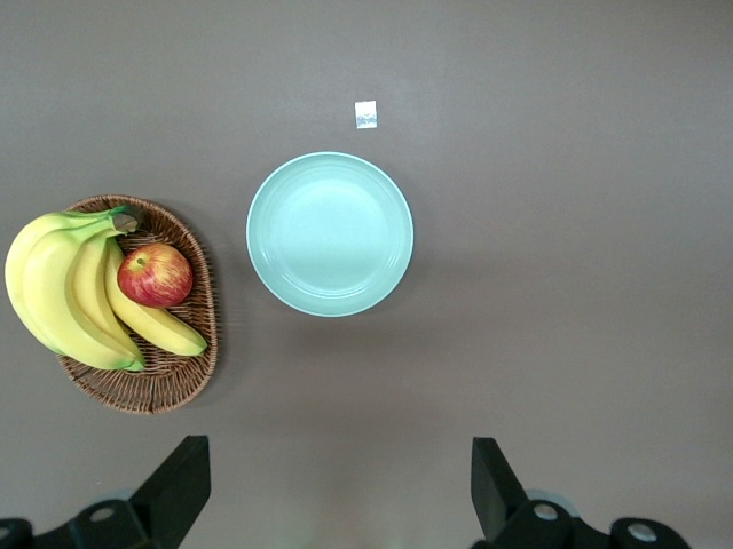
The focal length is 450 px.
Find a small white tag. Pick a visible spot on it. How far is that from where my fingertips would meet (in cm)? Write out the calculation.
Where the fingertips would meet: at (342, 447), depth: about 16.4 cm
Small white tag: at (367, 114), depth: about 51.6 cm
Ahead = object depth - fingertip depth = 51.6 - 16.4 = 35.2 cm
Right of the fingertips: about 0.7 cm
Down from the fingertips: about -25.4 cm
Total distance = sqrt(ahead^2 + right^2 + down^2) = sqrt(35.2^2 + 0.7^2 + (-25.4)^2) = 43.4 cm
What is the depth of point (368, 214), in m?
0.539
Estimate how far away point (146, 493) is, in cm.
11.4
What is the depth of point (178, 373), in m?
0.578
